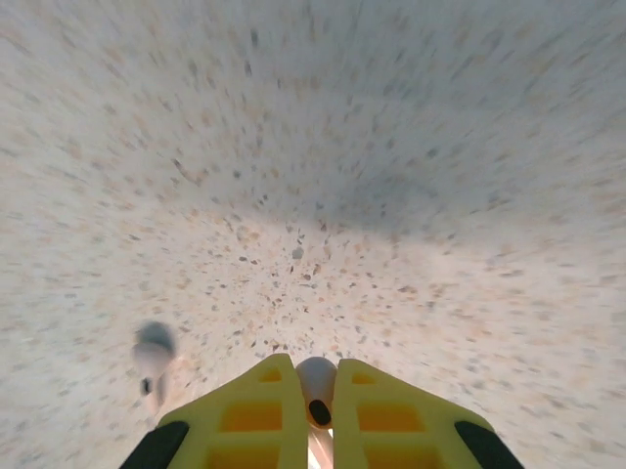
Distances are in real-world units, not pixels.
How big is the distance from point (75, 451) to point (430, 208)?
190mm

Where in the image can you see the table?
(412, 147)

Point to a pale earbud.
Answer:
[316,391]

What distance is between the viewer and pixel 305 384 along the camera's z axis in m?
0.080

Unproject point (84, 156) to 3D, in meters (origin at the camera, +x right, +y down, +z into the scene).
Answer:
(-0.096, -0.034, 0.159)

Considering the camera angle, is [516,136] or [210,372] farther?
[210,372]

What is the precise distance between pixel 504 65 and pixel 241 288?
12.8 centimetres

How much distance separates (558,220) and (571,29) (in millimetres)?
65

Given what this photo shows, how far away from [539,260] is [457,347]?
0.144ft

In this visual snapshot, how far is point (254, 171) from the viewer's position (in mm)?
150

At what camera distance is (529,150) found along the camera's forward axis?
13.5cm

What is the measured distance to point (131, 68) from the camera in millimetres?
153

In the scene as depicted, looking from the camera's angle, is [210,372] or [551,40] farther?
[210,372]

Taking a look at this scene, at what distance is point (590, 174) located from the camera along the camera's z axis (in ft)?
0.438

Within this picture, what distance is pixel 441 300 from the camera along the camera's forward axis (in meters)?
0.145

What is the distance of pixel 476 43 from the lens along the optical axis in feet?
0.441

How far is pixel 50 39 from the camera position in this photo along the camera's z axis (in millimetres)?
156

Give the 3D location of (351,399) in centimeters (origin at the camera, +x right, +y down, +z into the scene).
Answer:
(0.7, 3.0, 7.1)
